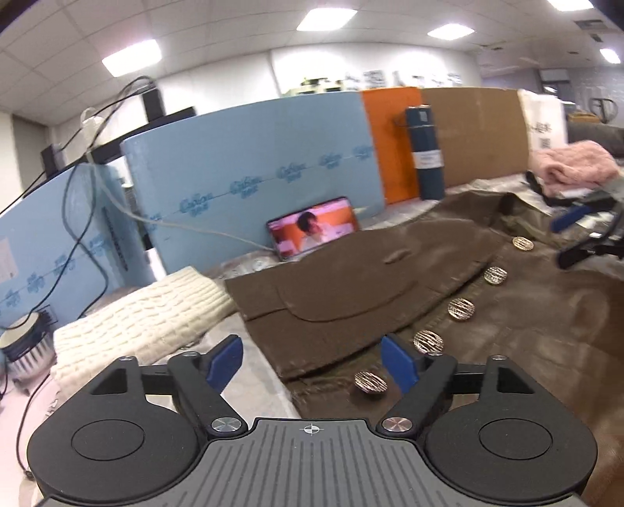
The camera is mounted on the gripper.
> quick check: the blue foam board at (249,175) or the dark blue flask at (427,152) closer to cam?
the blue foam board
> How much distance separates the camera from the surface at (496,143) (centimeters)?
66.4 centimeters
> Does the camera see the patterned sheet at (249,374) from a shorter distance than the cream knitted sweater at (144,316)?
yes
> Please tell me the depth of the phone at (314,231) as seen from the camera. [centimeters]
47.1 centimeters
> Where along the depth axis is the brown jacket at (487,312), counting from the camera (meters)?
0.203 meters
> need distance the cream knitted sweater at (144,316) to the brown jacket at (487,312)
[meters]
0.340 meters
